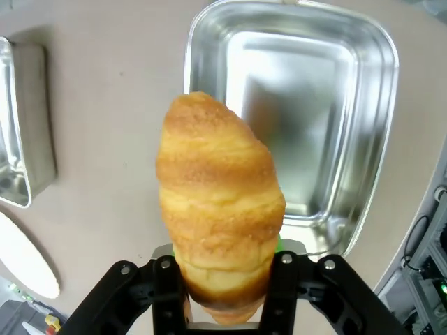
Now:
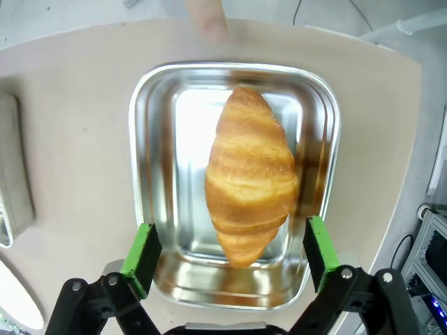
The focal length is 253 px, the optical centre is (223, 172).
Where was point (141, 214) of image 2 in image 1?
hidden
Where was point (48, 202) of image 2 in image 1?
[74, 157]
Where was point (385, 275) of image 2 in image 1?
on the gripper
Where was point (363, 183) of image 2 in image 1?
[409, 140]
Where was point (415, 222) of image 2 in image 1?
[431, 204]
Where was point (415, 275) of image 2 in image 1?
[429, 257]
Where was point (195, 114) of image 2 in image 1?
[247, 56]
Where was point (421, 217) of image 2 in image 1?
[438, 199]
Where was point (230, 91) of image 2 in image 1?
[285, 35]
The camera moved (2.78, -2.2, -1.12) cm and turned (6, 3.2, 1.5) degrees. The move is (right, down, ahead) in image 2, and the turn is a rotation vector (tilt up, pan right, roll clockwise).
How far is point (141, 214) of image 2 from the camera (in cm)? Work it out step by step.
In image 1: hidden, so can't triangulate
Estimated depth ≈ 16.9 cm
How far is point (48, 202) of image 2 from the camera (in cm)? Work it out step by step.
In image 1: (74, 157)
Lens distortion: too large to triangulate
Estimated depth ≈ 24.2 cm
